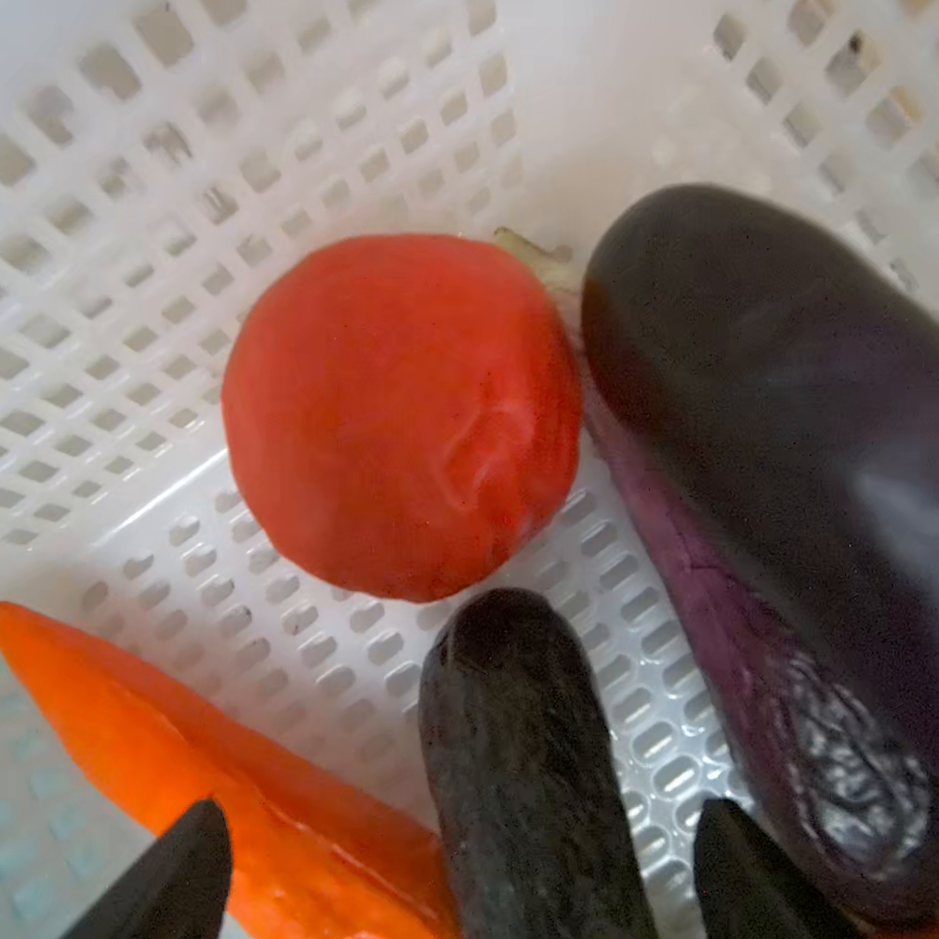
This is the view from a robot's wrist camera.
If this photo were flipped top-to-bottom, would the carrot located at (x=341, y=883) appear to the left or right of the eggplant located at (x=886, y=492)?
left
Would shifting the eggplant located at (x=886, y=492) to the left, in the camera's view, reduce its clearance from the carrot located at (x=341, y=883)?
yes
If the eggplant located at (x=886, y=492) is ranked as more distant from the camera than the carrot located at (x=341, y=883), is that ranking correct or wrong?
wrong
